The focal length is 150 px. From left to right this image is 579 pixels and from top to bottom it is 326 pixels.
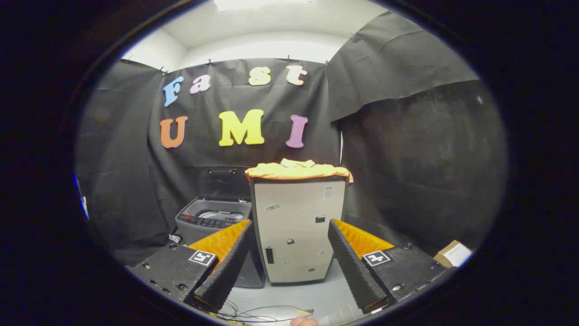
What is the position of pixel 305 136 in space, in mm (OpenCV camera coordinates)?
(94, -259, 1134)

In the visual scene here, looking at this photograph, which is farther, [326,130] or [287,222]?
[326,130]

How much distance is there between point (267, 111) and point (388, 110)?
85.9 centimetres

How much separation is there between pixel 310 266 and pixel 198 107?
158.0cm

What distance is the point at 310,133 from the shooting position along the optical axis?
1.13 meters

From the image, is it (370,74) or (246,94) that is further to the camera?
(246,94)

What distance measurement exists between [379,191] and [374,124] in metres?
0.46

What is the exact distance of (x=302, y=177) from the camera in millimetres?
511

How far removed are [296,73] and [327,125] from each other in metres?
0.64

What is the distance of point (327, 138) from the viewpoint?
111.6 centimetres

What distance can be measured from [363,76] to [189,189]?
1.65m

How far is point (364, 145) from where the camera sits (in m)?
0.85

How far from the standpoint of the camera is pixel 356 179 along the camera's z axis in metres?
0.96

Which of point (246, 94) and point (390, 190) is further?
point (246, 94)

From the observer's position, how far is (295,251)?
62.0 centimetres

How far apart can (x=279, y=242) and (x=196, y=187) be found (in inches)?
35.13

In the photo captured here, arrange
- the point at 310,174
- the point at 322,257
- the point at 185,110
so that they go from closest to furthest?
the point at 310,174 → the point at 322,257 → the point at 185,110

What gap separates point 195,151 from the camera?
998mm

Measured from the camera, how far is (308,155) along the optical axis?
1.15m

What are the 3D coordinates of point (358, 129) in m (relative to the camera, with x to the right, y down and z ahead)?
(0.435, -0.273, 0.891)

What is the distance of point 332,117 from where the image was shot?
3.530ft

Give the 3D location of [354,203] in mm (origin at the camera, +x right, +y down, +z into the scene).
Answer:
(455, 334, 989)

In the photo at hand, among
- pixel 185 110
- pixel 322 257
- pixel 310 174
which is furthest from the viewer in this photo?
pixel 185 110
